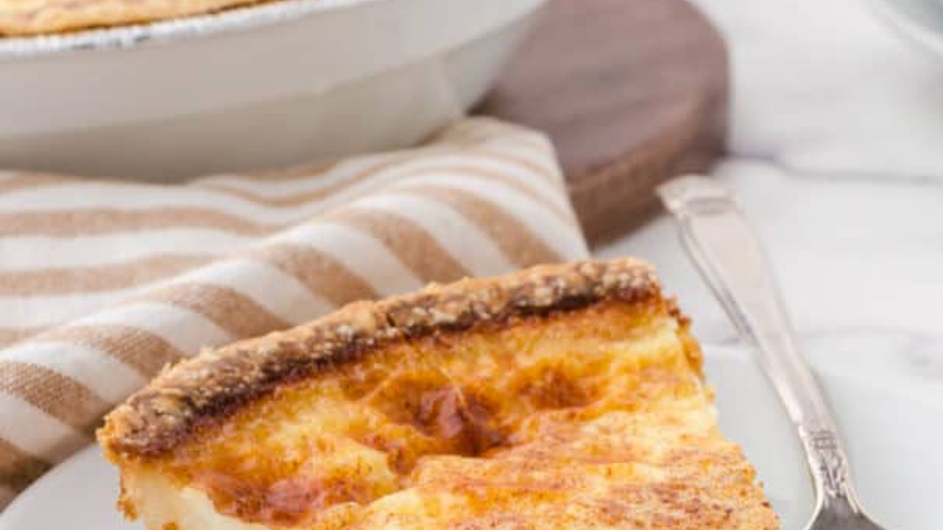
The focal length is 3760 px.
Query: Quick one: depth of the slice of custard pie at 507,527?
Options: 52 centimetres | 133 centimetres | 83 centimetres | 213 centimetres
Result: 52 centimetres
